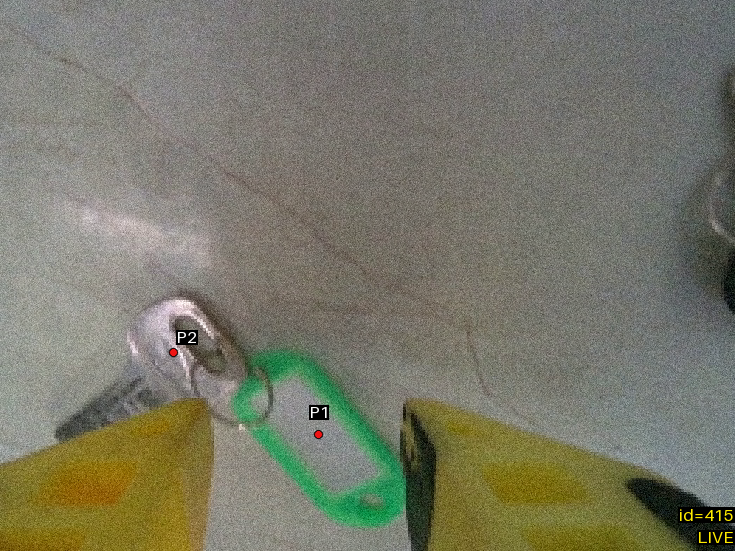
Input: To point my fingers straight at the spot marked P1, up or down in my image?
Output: Down.
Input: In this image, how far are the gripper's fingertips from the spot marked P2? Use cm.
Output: Approximately 3.5 cm.
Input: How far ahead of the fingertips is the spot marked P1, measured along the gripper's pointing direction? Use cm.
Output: Approximately 1.5 cm.
